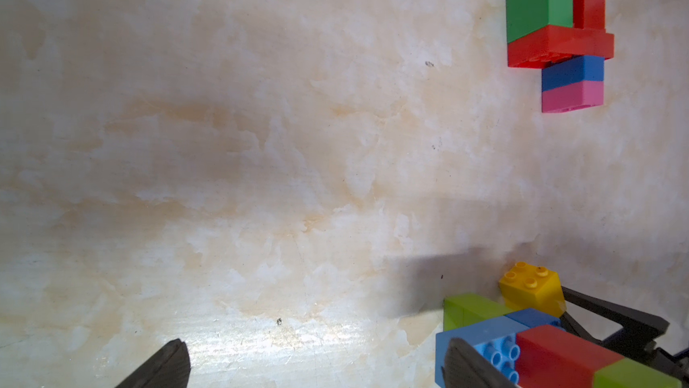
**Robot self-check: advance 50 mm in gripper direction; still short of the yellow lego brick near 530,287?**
yes

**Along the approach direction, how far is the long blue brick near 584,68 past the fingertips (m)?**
approximately 0.19 m

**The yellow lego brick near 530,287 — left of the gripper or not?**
no

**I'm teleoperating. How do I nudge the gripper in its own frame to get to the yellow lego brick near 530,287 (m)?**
0.19 m right, 0.07 m down, 0.11 m forward

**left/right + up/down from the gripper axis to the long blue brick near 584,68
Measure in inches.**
9 in right, 3 in up

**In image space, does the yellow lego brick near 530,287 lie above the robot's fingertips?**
yes

